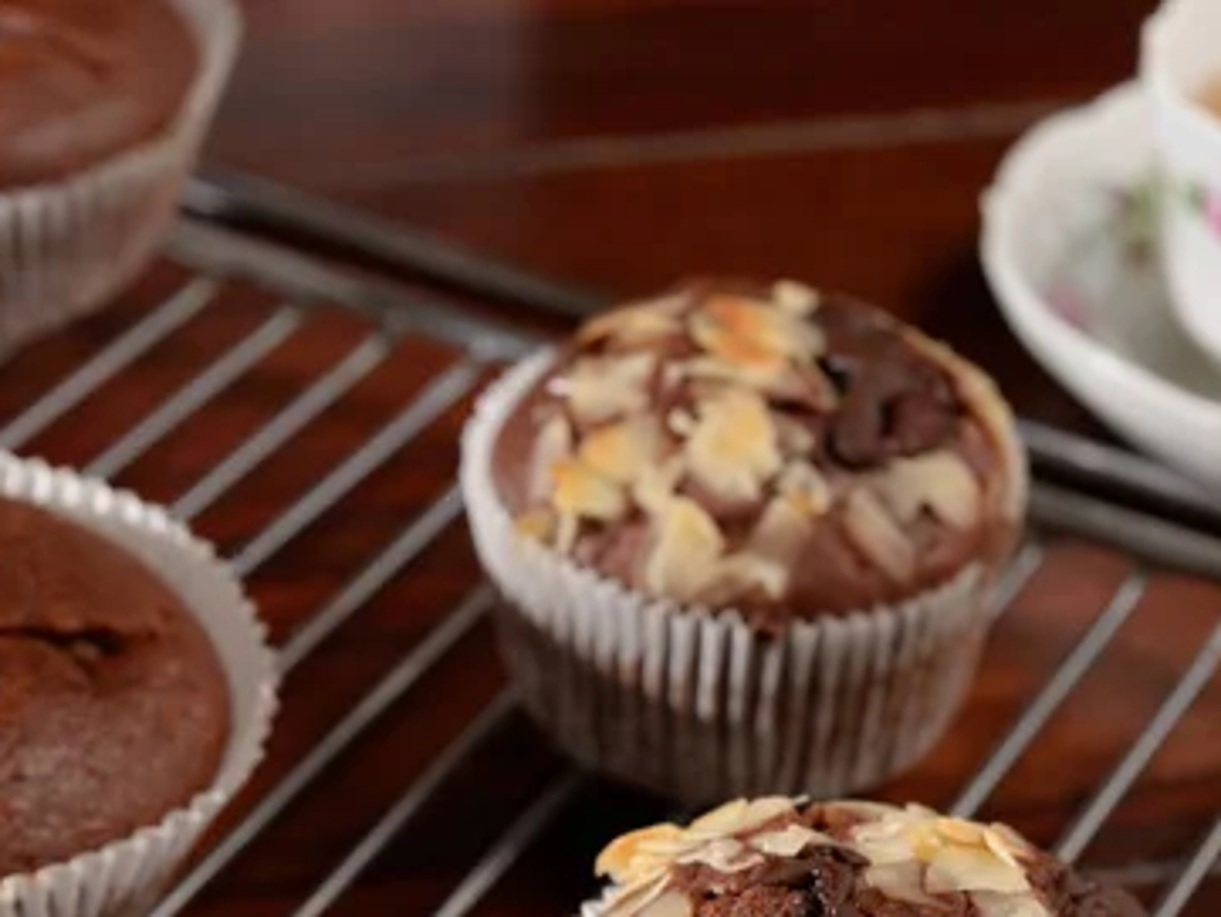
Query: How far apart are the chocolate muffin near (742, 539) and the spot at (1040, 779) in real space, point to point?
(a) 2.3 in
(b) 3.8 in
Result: (a) 2.3 in
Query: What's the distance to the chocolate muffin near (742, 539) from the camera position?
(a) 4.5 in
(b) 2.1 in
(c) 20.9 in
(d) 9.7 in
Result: (c) 20.9 in
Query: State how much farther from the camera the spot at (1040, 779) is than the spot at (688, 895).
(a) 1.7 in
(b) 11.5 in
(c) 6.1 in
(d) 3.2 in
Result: (d) 3.2 in
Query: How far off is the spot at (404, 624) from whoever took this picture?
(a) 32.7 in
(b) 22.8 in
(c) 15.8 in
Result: (b) 22.8 in
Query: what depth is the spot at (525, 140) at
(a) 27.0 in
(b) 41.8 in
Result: (a) 27.0 in
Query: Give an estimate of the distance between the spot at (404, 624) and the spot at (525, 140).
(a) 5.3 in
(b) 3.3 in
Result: (a) 5.3 in
